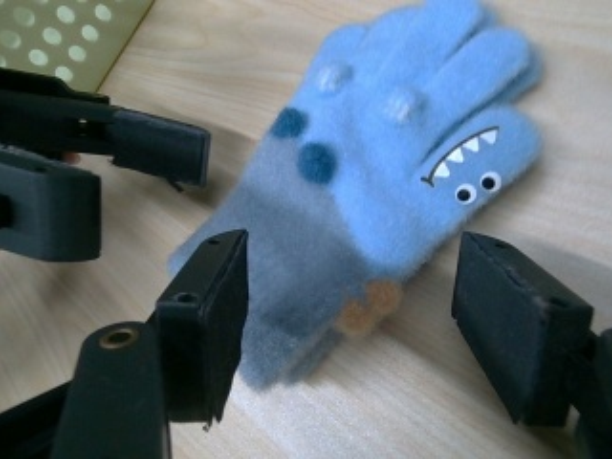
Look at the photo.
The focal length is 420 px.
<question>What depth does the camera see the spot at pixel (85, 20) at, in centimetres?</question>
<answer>25.0 centimetres</answer>
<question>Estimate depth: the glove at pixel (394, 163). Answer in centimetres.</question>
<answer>12.9 centimetres</answer>
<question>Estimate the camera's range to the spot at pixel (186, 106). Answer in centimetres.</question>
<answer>21.8 centimetres</answer>
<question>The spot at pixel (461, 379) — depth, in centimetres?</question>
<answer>11.0 centimetres</answer>
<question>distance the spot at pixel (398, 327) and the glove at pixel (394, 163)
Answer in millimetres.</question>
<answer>50 millimetres</answer>
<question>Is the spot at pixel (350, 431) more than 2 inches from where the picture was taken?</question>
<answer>yes</answer>
